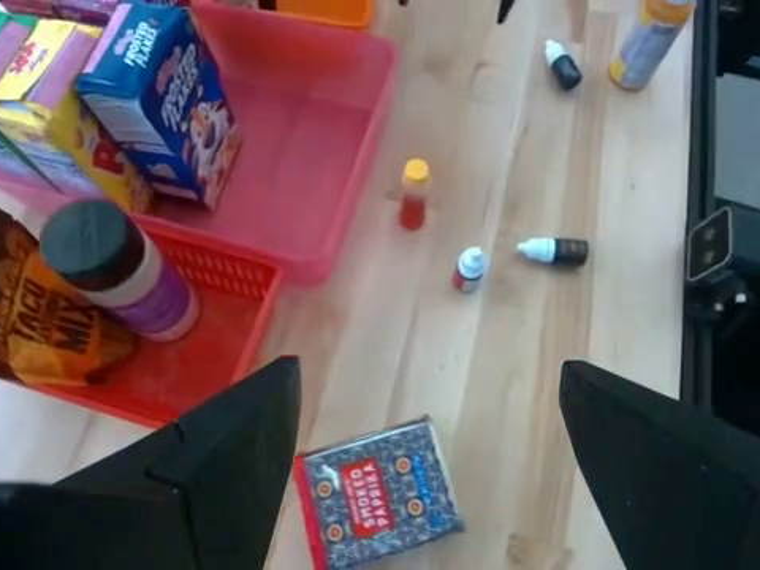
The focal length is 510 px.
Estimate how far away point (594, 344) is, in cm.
35.5
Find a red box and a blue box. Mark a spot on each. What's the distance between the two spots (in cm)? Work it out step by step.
Red box: pixel (382, 491), depth ≈ 27.8 cm
Blue box: pixel (168, 103), depth ≈ 30.6 cm
Difference across the image ≈ 25.6 cm
Depth difference = 30.6 - 27.8 = 2.8 cm
Total distance = √(difference across the image² + depth difference²) = √(25.6² + 2.8²) = 25.8 cm
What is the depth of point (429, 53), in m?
0.453
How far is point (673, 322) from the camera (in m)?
0.361
